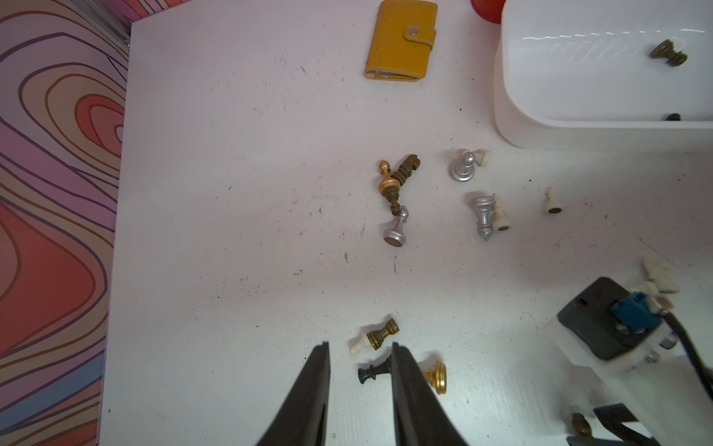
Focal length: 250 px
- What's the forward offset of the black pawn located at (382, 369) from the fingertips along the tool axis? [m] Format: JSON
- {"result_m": 0.094}
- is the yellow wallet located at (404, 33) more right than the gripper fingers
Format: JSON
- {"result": true}
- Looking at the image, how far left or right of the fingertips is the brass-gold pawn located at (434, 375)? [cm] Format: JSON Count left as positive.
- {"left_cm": -7.1}
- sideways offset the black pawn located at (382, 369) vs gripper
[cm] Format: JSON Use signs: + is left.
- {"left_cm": -2.5}
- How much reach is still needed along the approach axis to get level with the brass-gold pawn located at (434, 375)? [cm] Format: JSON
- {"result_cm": 8.1}
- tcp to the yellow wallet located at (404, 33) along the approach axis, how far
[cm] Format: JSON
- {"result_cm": 32.2}
